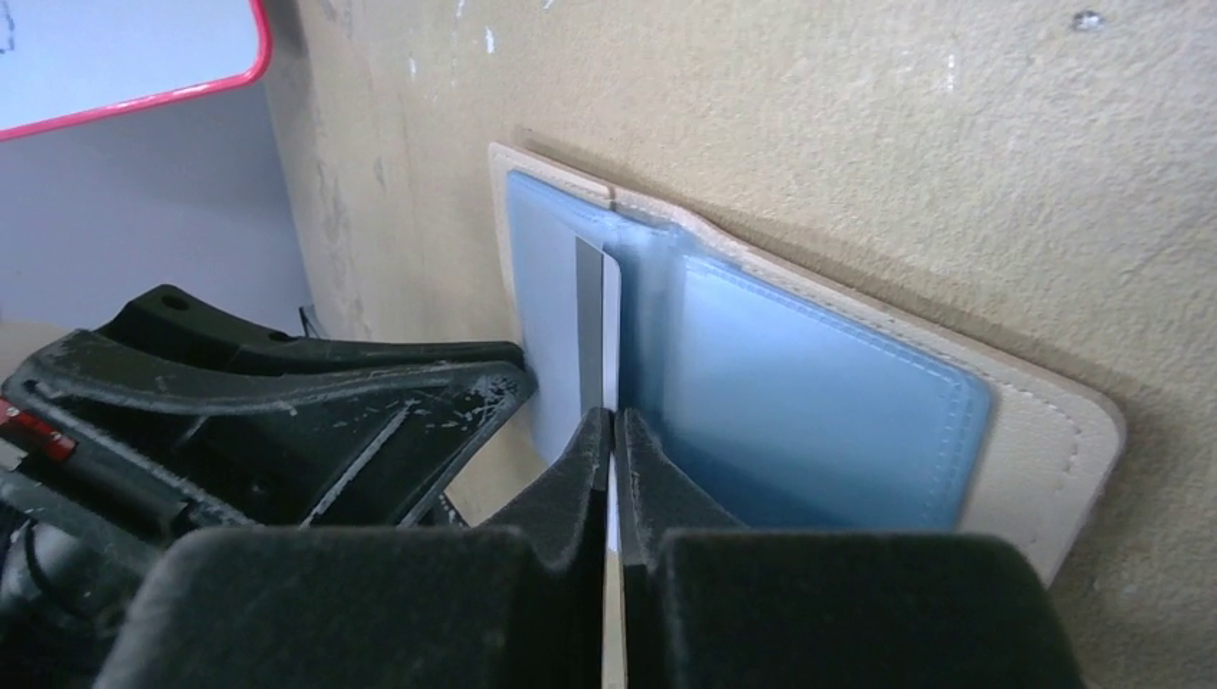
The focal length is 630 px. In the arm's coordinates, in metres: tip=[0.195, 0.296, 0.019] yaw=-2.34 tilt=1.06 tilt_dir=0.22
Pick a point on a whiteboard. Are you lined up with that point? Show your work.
Whiteboard: pixel (104, 58)
Spot straight below the gripper: (652, 406)
Error right in the picture ≈ -0.410 m
Error up in the picture ≈ 0.096 m
Picture right, in the arm's axes = (cos(yaw), sin(yaw)) = (cos(-2.34), sin(-2.34)) = (-0.696, -0.718)
Picture up, in the arm's axes = (-sin(yaw), cos(yaw)) = (0.718, -0.696)
Move = error right * picture right + error up * picture up = -0.410 * (-0.696, -0.718) + 0.096 * (0.718, -0.696) = (0.354, 0.228) m
Goal = tip + move = (0.195, 0.296) + (0.354, 0.228) = (0.549, 0.524) m
Distance to move = sqrt(0.354^2 + 0.228^2) = 0.421 m
Lined up (within 0.02 m)? 0.421 >= 0.02, so no
